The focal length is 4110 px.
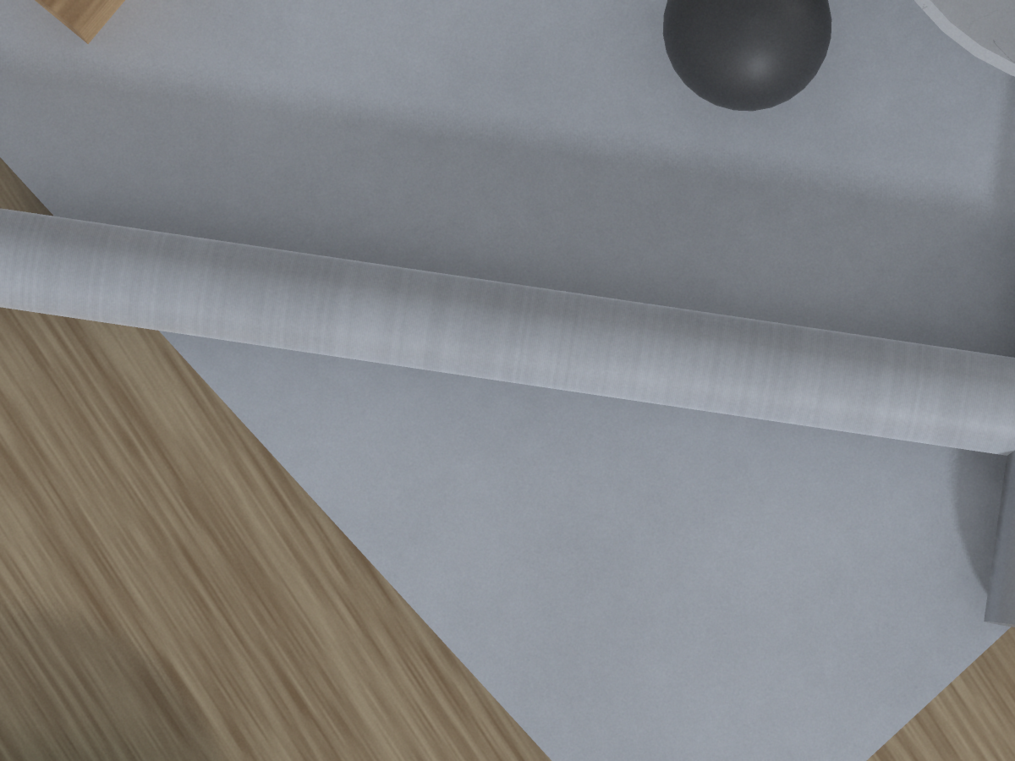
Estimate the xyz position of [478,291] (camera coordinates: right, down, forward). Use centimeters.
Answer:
(-0.7, -2.3, 103.8)

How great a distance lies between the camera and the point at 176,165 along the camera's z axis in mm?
1062

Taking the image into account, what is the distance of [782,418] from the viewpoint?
40.96 inches

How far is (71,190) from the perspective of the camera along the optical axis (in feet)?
3.48

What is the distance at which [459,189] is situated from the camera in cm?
106.2

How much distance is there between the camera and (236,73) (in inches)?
41.90

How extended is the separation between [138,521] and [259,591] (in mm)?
36

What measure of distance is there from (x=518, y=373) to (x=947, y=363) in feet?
0.35

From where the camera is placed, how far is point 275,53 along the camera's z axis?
106.5 centimetres

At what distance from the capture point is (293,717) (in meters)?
1.05

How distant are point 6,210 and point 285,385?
8.4 centimetres

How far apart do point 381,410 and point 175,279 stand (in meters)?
0.07

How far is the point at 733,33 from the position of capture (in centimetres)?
102.2

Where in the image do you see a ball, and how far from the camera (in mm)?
(747,48), 1023 mm

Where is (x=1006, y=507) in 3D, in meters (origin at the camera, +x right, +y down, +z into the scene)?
(0.126, 0.032, 1.037)
